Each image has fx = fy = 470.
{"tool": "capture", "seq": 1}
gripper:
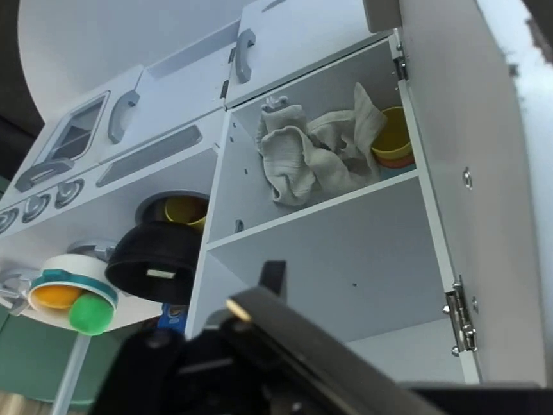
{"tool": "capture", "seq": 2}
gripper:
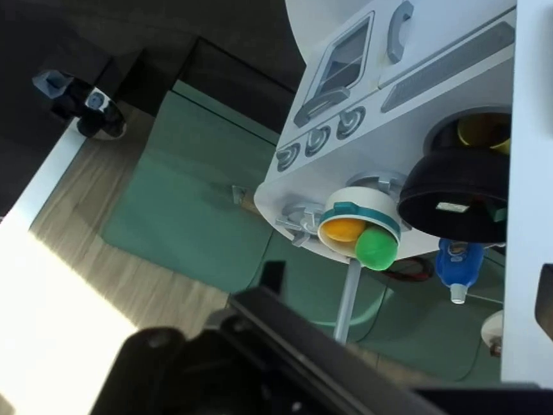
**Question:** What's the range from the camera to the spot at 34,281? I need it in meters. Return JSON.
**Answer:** {"value_m": 2.191}

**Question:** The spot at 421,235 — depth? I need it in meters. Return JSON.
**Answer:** {"value_m": 0.730}

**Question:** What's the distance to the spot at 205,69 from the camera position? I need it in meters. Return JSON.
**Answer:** {"value_m": 2.705}

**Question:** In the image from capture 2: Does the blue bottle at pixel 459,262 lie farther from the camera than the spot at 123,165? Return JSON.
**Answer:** {"value": false}

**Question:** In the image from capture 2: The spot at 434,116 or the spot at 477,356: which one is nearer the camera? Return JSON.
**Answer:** {"value": "spot at 434,116"}

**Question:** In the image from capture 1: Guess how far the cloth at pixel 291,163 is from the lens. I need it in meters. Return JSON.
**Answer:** {"value_m": 0.674}

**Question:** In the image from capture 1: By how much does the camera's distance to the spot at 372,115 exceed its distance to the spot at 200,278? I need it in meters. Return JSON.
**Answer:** {"value_m": 0.125}

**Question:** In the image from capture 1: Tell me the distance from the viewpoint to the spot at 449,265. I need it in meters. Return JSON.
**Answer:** {"value_m": 0.341}

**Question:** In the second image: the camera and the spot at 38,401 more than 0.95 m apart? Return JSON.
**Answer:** {"value": true}

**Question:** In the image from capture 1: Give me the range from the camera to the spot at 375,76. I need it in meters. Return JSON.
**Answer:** {"value_m": 0.604}

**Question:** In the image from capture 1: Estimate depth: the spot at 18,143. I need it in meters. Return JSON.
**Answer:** {"value_m": 2.427}

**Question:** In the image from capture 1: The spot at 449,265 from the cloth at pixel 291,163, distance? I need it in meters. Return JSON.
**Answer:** {"value_m": 0.366}

